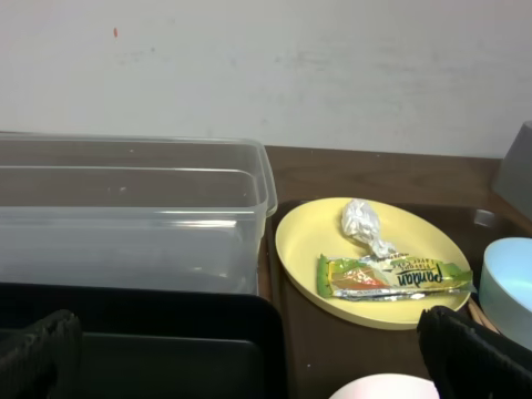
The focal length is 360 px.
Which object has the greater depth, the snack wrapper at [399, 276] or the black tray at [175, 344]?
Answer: The snack wrapper is deeper.
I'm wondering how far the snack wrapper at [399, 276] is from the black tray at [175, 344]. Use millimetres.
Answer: Best guess: 208mm.
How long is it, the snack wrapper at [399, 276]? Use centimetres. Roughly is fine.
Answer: 14cm end to end.
